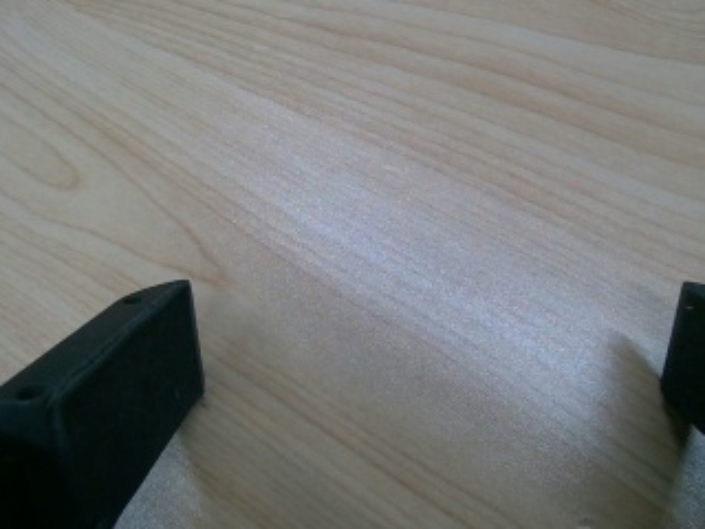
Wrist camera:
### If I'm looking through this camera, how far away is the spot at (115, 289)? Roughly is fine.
Roughly 109 mm

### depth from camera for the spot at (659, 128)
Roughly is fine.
Roughly 119 mm

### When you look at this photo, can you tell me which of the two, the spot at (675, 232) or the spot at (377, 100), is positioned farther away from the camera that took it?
The spot at (377, 100)

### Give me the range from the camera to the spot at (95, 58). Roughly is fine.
Roughly 144 mm

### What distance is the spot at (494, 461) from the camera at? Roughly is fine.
Roughly 87 mm

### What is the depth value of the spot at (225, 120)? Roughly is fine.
Roughly 130 mm

